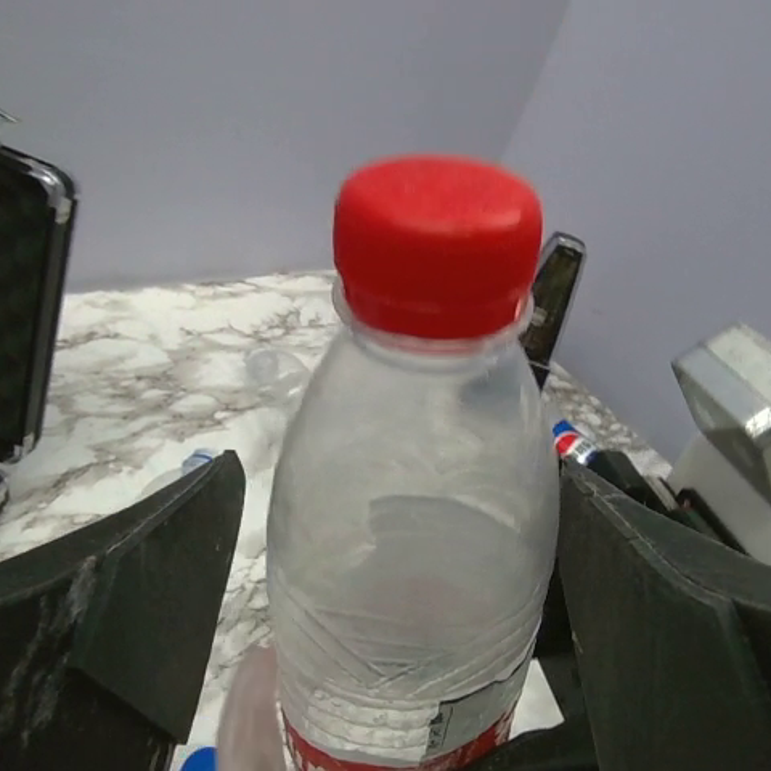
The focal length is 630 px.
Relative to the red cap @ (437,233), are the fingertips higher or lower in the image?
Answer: lower
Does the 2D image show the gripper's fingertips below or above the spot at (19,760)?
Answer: above
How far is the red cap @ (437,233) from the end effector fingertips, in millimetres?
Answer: about 80 millimetres
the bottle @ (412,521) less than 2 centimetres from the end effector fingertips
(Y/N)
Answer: N
